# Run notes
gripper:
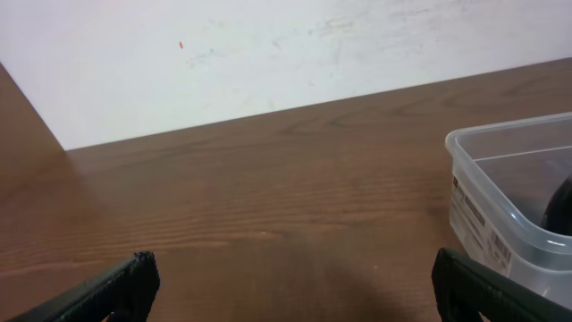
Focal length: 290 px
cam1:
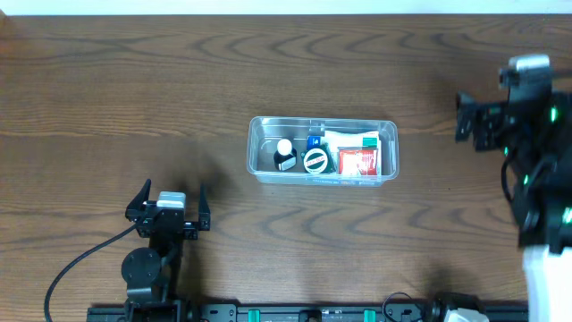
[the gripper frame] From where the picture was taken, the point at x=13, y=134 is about 579 mm away.
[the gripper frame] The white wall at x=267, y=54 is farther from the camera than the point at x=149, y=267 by 466 mm.
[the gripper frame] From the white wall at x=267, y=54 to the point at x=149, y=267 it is 524 mm.
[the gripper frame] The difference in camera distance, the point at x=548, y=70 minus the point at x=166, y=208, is 123 mm.
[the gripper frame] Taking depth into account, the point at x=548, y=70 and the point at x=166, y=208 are 714 mm apart.
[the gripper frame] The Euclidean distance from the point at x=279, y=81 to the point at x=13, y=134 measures 547 mm.
